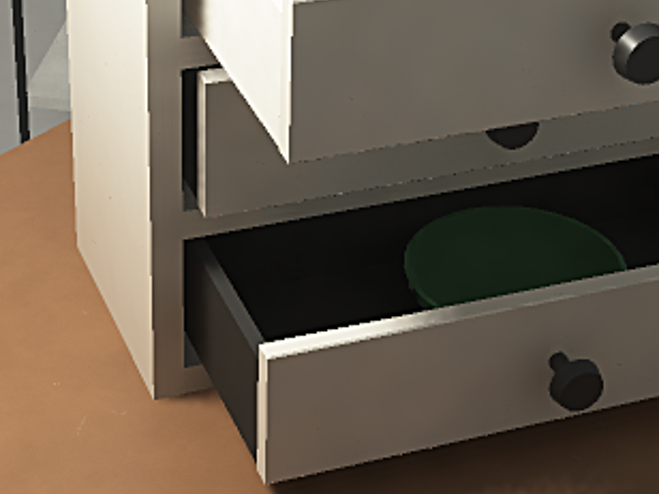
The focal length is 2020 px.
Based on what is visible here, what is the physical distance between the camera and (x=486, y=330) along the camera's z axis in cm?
99.9

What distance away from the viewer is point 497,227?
1.155 meters

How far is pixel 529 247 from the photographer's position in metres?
1.154

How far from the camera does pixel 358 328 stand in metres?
0.979

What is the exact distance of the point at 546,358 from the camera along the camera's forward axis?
1.025 metres

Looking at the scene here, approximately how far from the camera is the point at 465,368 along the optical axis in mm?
1008

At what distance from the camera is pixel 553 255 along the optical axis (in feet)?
3.769

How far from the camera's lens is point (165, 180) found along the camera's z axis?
3.316 feet

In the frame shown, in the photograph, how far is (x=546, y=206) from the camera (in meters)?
1.186
